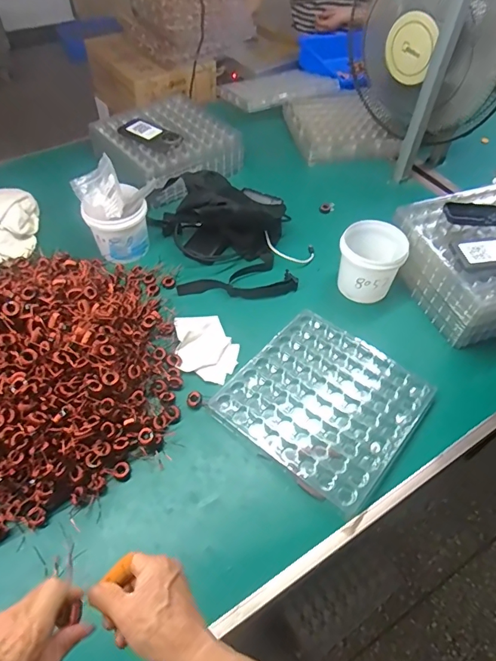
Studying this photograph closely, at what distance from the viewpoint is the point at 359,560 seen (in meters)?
1.08

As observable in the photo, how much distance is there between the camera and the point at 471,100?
1.13m

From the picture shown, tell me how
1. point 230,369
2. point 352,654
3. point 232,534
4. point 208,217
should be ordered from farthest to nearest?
point 352,654 → point 208,217 → point 230,369 → point 232,534

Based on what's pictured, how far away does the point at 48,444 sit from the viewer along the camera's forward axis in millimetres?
620

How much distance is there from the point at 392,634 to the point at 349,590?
24.7 centimetres

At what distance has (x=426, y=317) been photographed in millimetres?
874

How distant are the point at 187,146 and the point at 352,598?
45.98 inches

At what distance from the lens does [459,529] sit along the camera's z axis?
4.222 ft

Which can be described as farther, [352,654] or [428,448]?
[352,654]

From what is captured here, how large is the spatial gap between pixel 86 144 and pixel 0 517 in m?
0.92

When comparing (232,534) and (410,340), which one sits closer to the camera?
(232,534)

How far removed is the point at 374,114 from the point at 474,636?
1456 mm

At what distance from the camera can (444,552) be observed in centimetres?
124.2

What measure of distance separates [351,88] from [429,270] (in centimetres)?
77.4

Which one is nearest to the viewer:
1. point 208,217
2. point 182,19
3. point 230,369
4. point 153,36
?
point 230,369

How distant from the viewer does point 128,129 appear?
110.4 cm

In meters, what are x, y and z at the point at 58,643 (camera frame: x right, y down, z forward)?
(-0.163, 0.271, 0.371)

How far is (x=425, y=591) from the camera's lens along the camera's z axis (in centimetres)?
118.2

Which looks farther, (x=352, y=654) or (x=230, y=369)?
(x=352, y=654)

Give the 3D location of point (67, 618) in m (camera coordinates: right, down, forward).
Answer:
(-0.163, 0.260, 0.387)

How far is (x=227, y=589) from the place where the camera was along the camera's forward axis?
57.1 centimetres

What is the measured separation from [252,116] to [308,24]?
0.84 m

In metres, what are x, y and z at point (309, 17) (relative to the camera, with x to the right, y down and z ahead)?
(0.244, -1.230, 1.760)
